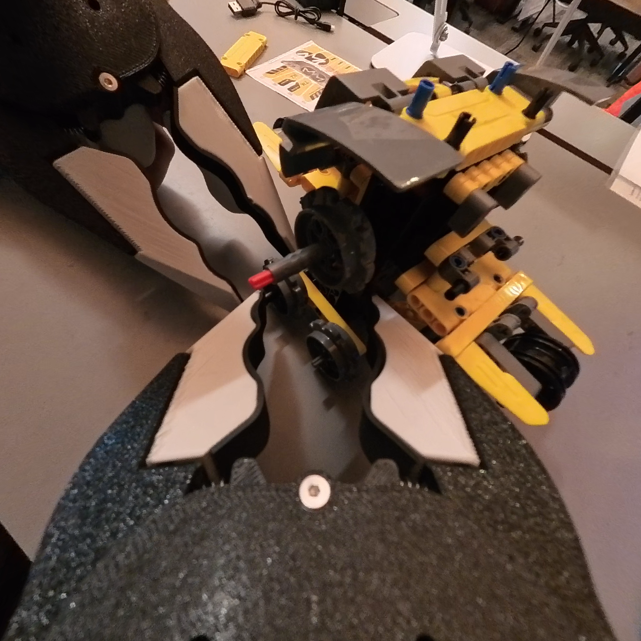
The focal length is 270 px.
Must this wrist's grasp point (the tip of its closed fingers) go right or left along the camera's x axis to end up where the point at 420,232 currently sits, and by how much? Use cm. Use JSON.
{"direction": "right", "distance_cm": 3.8}

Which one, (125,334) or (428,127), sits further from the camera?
(125,334)

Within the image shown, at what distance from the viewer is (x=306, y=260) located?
0.094m

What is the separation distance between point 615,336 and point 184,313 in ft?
1.096

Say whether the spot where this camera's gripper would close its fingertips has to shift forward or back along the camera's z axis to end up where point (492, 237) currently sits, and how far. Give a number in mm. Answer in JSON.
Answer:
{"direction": "back", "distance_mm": 40}

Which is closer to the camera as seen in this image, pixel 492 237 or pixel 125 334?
pixel 492 237

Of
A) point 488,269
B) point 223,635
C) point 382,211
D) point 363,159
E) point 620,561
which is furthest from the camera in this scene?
point 620,561

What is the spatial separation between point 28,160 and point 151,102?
5.4cm

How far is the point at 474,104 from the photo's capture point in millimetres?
91

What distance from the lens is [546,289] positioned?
0.232m

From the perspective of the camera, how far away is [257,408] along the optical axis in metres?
0.072

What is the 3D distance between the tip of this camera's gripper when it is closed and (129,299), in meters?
0.121

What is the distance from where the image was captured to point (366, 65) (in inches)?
13.74

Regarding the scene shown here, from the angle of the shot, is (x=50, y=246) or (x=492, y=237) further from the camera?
(x=50, y=246)

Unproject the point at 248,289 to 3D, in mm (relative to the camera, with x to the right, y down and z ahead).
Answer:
(-50, -21, 186)

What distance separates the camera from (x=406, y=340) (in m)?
0.099

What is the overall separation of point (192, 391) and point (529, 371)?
0.424 ft

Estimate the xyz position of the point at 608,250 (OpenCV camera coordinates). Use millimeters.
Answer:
(288, -70, 269)

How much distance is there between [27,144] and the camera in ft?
0.321

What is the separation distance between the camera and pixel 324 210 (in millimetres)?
89

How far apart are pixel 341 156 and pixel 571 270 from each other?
0.897ft

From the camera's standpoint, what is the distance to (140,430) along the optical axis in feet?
0.220

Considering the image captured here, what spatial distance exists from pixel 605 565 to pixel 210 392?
0.767 feet

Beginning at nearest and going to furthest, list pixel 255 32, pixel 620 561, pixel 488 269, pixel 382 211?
pixel 382 211 → pixel 488 269 → pixel 620 561 → pixel 255 32

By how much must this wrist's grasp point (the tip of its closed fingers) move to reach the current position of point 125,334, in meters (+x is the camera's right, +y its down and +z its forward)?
(-0.116, 0.023, 0.007)

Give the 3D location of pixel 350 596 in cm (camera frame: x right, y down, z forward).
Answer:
(0.4, 4.1, 4.0)

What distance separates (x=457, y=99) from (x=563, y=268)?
0.784 feet
